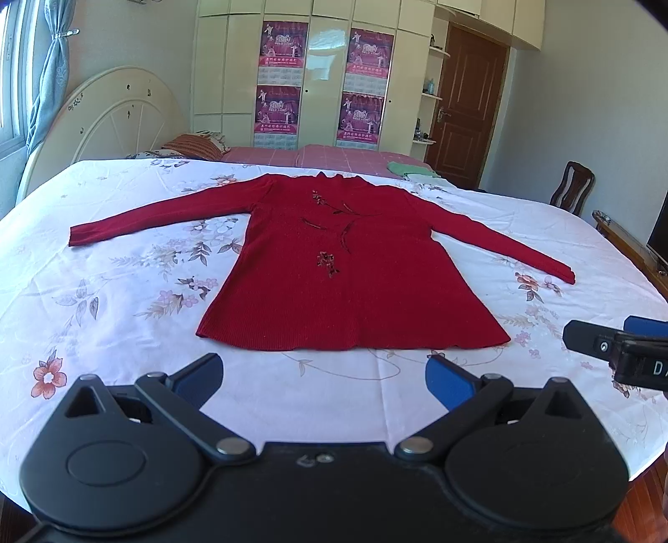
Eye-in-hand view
When you look at this picture and think about how far things are from the camera, which would you say is nearer, the red sweater at x=334, y=267 or the surface at x=537, y=409?
Answer:
surface at x=537, y=409
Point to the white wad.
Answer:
not in this picture
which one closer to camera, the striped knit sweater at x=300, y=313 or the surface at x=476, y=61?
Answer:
striped knit sweater not visible
